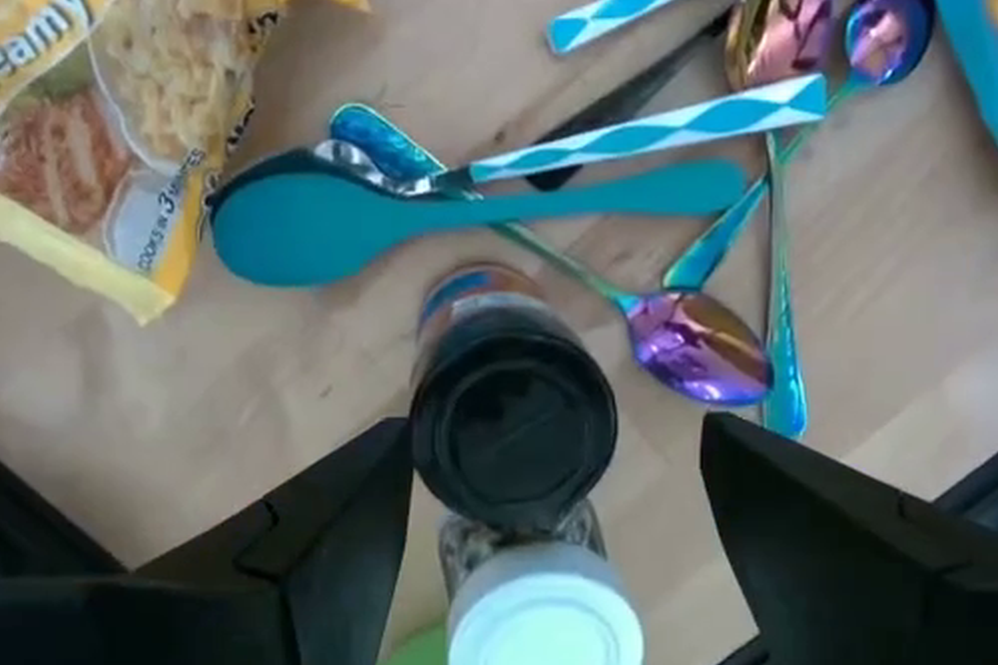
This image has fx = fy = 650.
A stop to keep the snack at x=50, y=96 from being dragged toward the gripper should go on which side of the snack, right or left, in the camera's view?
Right.
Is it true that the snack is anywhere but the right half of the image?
Yes.
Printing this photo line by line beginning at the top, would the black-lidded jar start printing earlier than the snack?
No.
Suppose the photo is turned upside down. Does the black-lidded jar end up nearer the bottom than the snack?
No.
